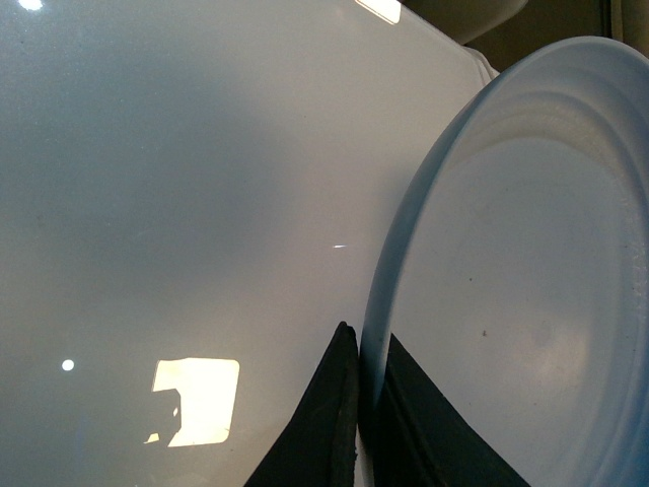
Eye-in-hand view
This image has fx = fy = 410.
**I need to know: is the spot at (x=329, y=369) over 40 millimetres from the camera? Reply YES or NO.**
YES.

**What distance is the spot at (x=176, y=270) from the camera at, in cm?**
About 31 centimetres.

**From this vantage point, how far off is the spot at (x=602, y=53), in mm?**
About 127 millimetres.

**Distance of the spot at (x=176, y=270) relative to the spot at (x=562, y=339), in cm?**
About 26 centimetres.

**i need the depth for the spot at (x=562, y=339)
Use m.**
About 0.16 metres.

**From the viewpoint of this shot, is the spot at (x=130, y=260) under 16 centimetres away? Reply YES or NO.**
NO.

